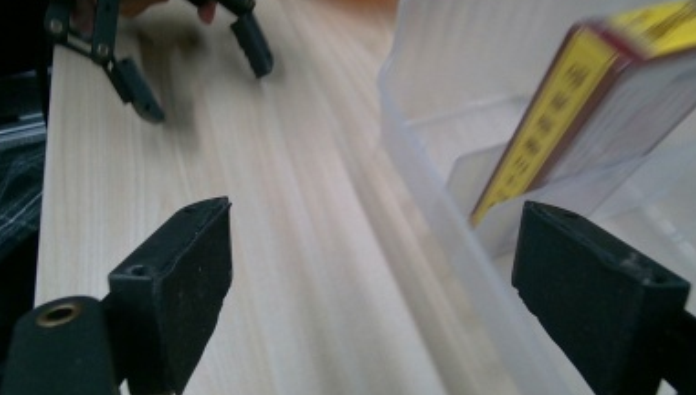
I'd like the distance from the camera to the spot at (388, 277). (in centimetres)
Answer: Close to 21.0 cm.
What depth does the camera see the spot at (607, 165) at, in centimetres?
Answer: 17.2 cm or so.
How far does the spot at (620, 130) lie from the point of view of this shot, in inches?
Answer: It's about 5.9 in away.
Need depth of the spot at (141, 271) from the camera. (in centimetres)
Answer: Roughly 6.5 cm.
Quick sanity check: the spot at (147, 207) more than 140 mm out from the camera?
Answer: Yes
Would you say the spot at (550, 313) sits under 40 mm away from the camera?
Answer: No
